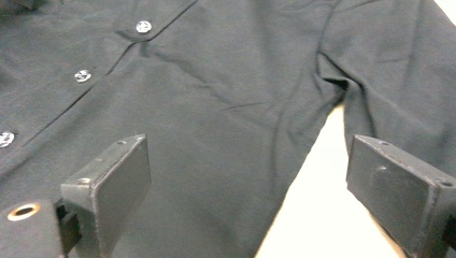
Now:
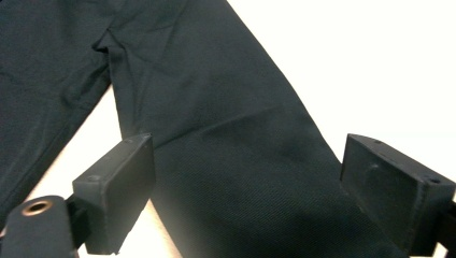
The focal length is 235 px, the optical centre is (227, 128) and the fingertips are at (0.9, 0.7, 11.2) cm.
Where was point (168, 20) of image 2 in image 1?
[397, 51]
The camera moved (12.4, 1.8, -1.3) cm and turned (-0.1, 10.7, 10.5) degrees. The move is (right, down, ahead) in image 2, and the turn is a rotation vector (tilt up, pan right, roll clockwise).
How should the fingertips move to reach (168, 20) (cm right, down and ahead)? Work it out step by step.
In image 1: (397, 51)
Lens distortion: small
With the camera's turn undone = (397, 51) rotated by (0.1, -10.7, -10.5) degrees = (323, 35)
Disparity in x = 323 - 168 = 155 px
Pixels from centre = 323 - 227 = 96 px
Depth = (focal length * move right - pixels from centre * move ahead) / disparity = (235 * 12.4 - 96 * (-1.3)) / 155 = (2914 - (-124.8)) / 155 = 3038.8 / 155 = 19.6 cm
Right of the camera = (x - centre x) * depth / focal length = (168 - 227) * 19.6 / 235 = -4.9 cm
Down from the camera = (y - centre y) * depth / focal length = (20 - 128) * 19.6 / 235 = -9.0 cm
Offset = (right, down, depth) - fingertips = (-4.9, -9.0, 19.6) - (0.9, 0.7, 11.2) = (-5.8, -9.7, 8.4) cm
If I closed now, would that point be between the fingertips? no
